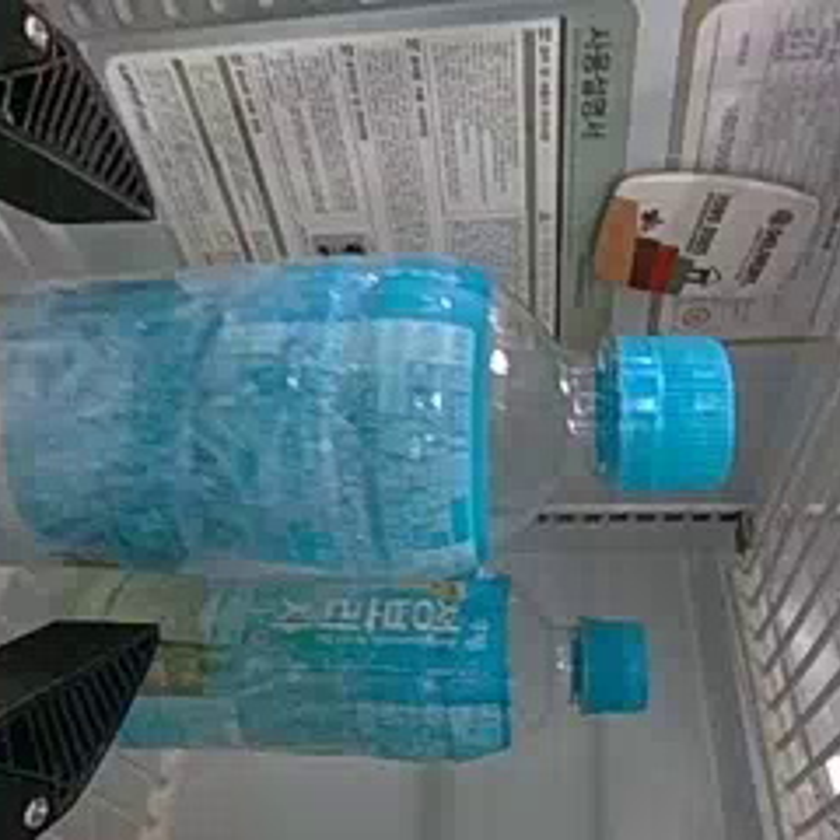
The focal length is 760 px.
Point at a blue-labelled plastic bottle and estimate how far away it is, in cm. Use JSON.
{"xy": [327, 418], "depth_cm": 12.6}
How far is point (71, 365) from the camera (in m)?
0.136
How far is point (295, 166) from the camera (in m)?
0.255
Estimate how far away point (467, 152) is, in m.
0.245
